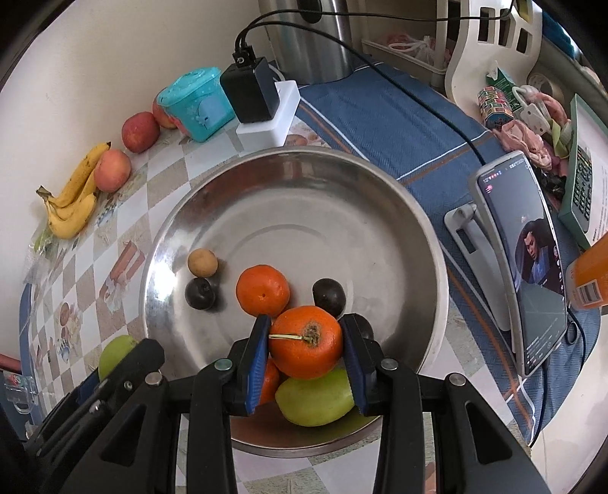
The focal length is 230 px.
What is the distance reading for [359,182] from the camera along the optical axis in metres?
0.171

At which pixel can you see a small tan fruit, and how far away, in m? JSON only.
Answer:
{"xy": [202, 262], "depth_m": 0.176}

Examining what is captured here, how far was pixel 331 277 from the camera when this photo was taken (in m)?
0.174

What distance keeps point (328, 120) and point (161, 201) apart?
0.728 feet

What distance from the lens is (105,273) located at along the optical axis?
22.8cm

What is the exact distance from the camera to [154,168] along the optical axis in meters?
0.273

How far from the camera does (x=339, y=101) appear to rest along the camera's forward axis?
247mm

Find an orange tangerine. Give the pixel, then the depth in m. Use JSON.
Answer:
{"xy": [306, 342], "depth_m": 0.098}

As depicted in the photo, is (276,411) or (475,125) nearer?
(276,411)

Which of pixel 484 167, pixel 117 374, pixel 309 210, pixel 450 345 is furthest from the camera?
pixel 309 210

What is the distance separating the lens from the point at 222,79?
159mm

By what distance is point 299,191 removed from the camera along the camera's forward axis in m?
0.198

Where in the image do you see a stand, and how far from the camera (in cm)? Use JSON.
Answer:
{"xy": [486, 271], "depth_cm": 14.5}

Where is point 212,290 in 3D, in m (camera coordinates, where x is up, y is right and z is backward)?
(-0.025, -0.077, -0.188)

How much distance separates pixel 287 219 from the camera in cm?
19.7

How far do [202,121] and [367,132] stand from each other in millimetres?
202

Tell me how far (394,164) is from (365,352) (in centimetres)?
18.3

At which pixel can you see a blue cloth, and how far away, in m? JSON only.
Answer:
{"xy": [380, 125], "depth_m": 0.220}

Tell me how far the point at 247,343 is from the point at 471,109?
0.406 m

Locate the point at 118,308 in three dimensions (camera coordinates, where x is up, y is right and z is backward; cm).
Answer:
(-5.5, -21.4, -20.5)

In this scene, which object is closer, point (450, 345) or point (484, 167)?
point (484, 167)
